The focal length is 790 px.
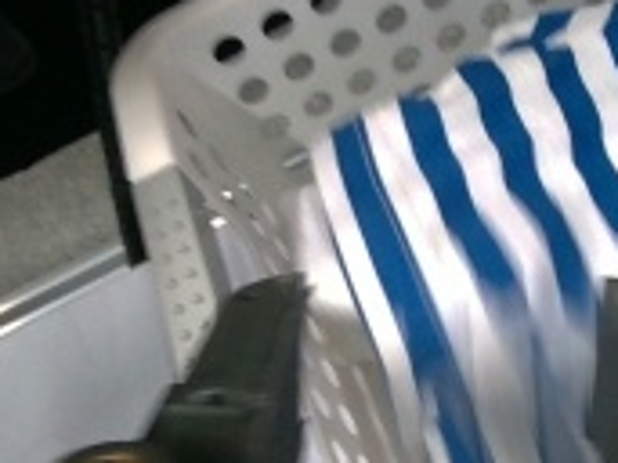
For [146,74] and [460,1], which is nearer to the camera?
[146,74]

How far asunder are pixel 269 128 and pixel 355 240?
0.052 m

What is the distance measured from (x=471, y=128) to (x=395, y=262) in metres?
0.040

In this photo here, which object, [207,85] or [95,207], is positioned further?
[95,207]

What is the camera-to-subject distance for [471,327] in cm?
17.7

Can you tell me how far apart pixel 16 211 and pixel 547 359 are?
124.0cm

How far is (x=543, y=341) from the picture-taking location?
174mm

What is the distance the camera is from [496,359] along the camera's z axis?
17.3 cm

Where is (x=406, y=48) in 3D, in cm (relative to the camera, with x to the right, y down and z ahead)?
(2.8, -5.1, 22.4)

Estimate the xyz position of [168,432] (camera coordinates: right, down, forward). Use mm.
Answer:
(-13, 18, 72)

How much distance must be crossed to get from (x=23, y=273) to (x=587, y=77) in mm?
1142

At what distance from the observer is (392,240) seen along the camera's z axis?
193 mm

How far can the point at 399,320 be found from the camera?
0.605 ft

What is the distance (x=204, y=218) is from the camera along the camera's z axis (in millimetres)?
177

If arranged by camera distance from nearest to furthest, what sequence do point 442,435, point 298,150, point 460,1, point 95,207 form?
point 442,435 < point 460,1 < point 298,150 < point 95,207

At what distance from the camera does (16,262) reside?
1.238m

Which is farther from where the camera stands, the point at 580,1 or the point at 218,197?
the point at 580,1

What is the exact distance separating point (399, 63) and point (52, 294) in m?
1.036

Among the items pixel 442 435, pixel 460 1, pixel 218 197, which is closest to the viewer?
pixel 442 435

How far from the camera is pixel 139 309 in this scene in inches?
10.01

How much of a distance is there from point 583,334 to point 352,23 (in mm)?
102

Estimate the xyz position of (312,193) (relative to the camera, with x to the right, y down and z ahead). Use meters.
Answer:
(0.002, -0.010, 0.215)

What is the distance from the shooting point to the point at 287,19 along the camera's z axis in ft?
0.702
